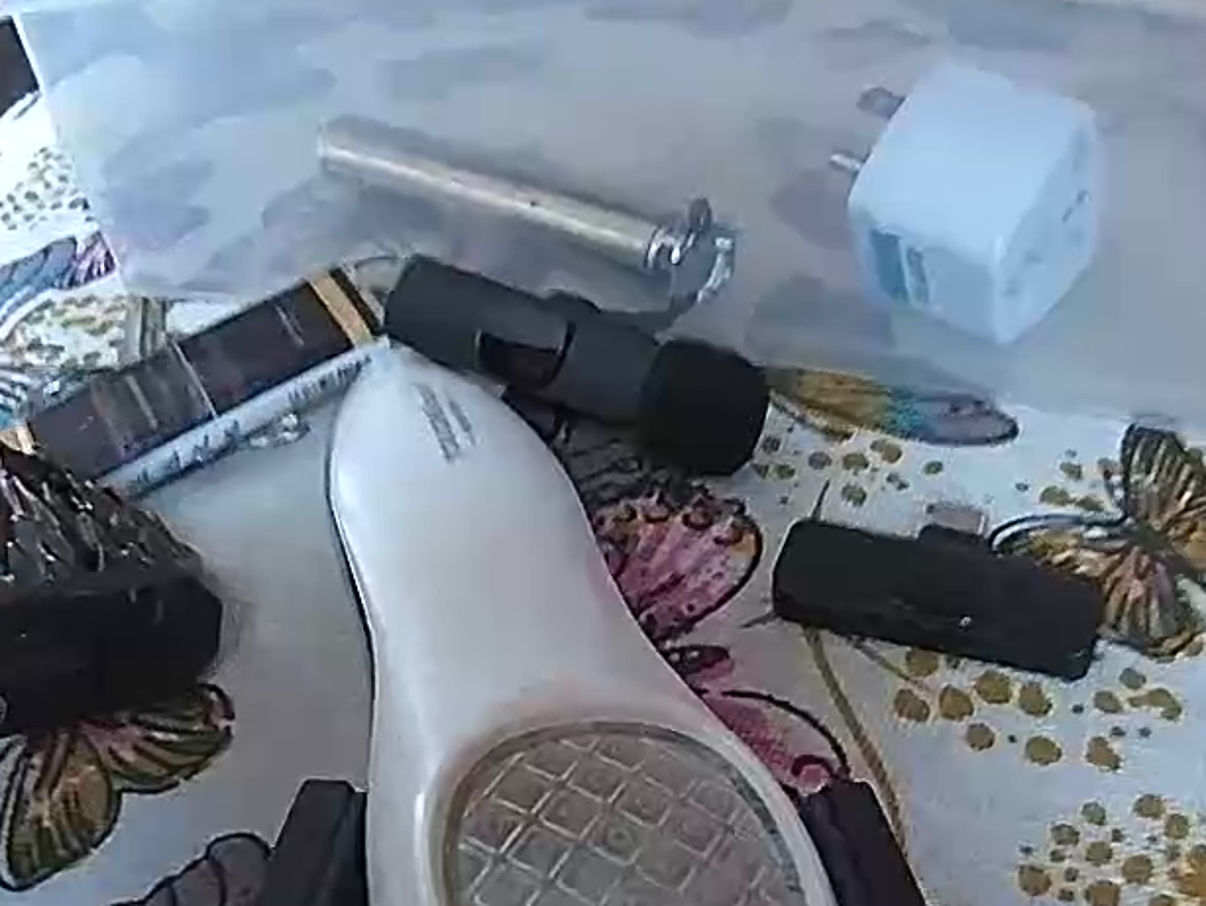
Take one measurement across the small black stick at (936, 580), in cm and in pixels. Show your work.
Actual span ≈ 4.5 cm
Endpoints: (779, 549), (1103, 613)
Span in the image = √((1103 - 779)² + (613 - 549)²) = 330 px
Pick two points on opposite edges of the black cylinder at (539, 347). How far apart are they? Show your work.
Actual span ≈ 6.1 cm
Endpoints: (389, 289), (758, 433)
Span in the image = √((758 - 389)² + (433 - 289)²) = 396 px
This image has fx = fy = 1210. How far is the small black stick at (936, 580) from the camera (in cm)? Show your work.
Depth = focal length · actual span / span in the image = 1210 · 4.5 / 330 = 16.5 cm
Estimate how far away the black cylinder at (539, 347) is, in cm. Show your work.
Depth = focal length · actual span / span in the image = 1210 · 6.1 / 396 = 18.6 cm
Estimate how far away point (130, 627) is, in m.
0.147
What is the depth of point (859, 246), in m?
0.174
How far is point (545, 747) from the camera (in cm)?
10.6
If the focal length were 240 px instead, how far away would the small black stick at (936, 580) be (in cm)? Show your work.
Depth = focal length · actual span / span in the image = 240 · 4.5 / 330 = 3.3 cm
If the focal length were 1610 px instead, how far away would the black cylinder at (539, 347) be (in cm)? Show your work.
Depth = focal length · actual span / span in the image = 1610 · 6.1 / 396 = 24.8 cm
